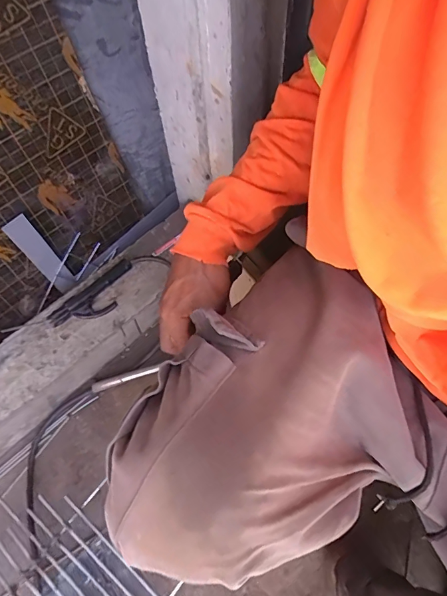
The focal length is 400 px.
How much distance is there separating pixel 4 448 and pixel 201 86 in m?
0.749

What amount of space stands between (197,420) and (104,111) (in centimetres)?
75.7

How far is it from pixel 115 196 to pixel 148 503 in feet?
2.629

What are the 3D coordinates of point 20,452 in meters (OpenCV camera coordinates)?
(-0.395, 0.301, 0.781)

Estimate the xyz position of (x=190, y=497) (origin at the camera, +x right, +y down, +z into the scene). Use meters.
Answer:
(-0.018, 0.111, 0.224)

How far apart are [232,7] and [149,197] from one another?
557mm

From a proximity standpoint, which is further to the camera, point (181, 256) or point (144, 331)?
point (144, 331)

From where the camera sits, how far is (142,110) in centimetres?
87.2

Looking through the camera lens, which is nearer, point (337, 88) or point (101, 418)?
point (337, 88)

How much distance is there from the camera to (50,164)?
77.8 centimetres

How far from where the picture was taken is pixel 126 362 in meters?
0.858

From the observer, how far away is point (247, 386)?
265 millimetres

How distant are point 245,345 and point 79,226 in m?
0.724

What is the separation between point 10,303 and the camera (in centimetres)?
86.8

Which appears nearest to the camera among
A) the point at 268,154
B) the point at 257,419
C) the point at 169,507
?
the point at 169,507

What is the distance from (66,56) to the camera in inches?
27.83

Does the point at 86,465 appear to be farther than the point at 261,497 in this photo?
Yes

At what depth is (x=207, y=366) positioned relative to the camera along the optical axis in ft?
0.892

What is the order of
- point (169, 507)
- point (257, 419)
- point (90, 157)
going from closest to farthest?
point (169, 507) < point (257, 419) < point (90, 157)

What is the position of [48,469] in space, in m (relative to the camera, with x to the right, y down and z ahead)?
(-0.336, 0.329, 0.771)

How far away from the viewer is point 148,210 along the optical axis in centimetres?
103.1

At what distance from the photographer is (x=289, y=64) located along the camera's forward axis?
1.731 ft

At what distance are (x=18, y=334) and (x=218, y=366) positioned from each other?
0.664 m
